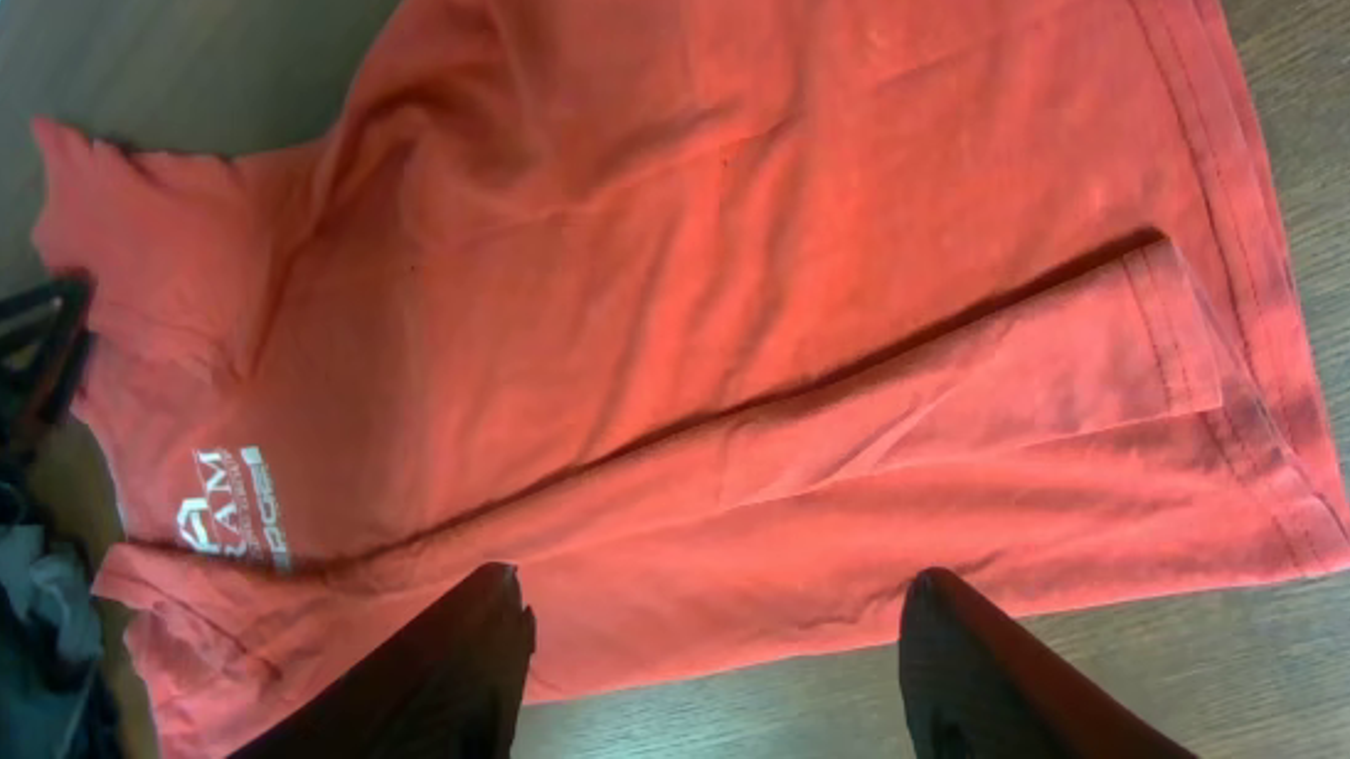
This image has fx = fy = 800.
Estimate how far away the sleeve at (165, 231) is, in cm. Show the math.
Actual size: about 13.0 cm
Edges: (152, 357), (173, 154)
Size in pixels = sqrt((173 - 152)^2 + (357 - 154)^2) = 204 px
Distance from the camera = focal length * actual size / size in pixels = 800 * 13.0 / 204 = 51.0 cm
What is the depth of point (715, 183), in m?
0.321
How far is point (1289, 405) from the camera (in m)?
0.247
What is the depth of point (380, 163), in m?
0.397
